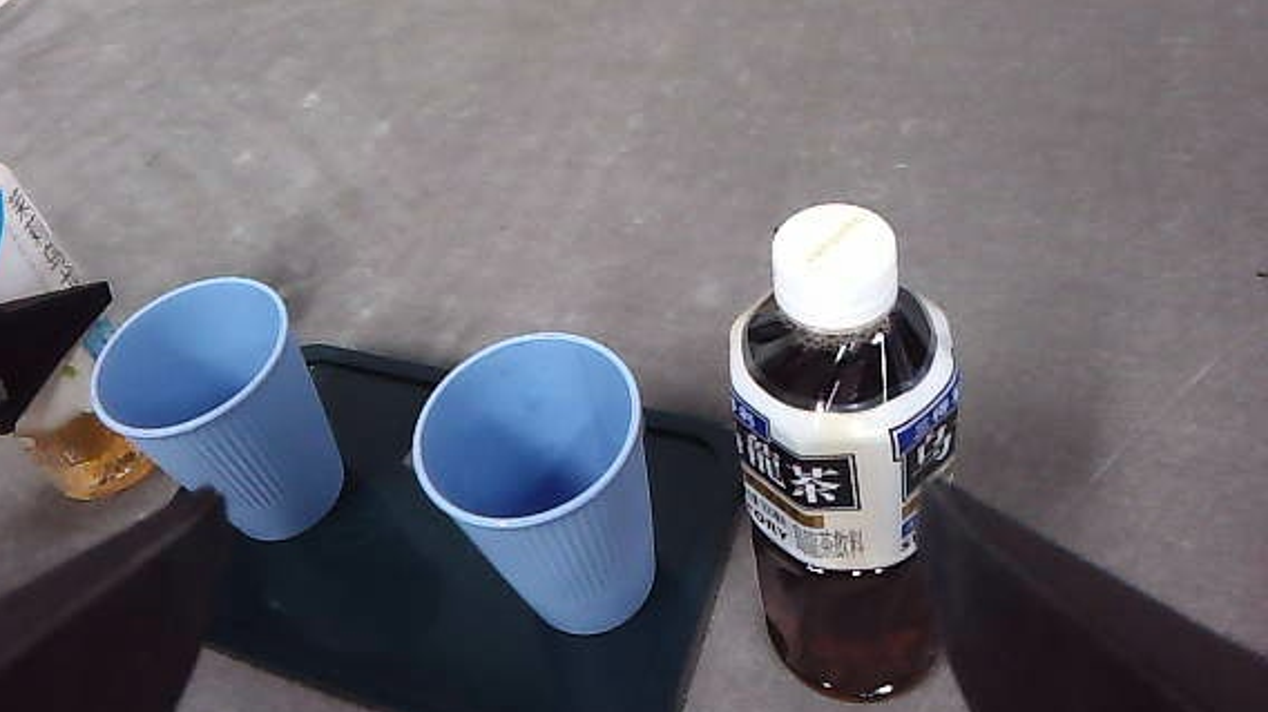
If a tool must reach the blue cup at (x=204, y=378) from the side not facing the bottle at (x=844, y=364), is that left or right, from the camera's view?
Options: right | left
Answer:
left
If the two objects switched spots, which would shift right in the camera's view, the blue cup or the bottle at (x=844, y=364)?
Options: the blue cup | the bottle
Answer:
the blue cup
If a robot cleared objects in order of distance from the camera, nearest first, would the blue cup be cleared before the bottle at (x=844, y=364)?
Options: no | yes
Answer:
no
